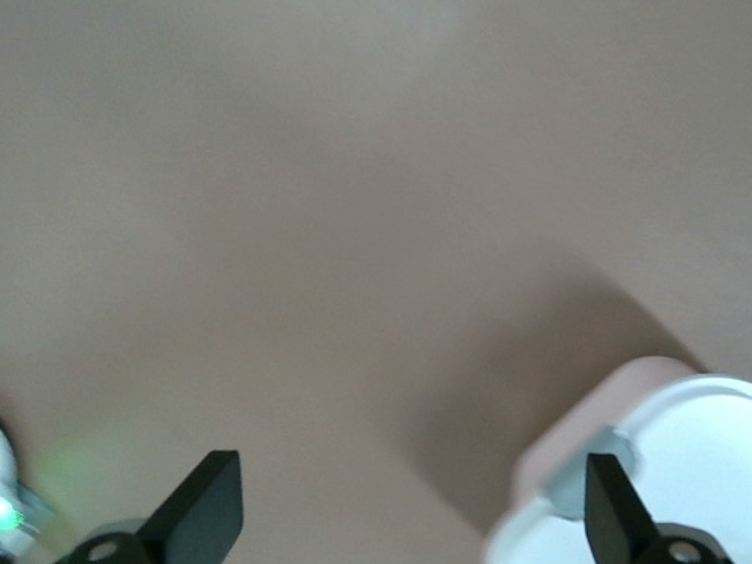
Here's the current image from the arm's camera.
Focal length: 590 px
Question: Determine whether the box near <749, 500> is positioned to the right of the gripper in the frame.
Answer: yes

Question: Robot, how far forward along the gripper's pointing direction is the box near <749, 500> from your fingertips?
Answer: approx. 199 mm

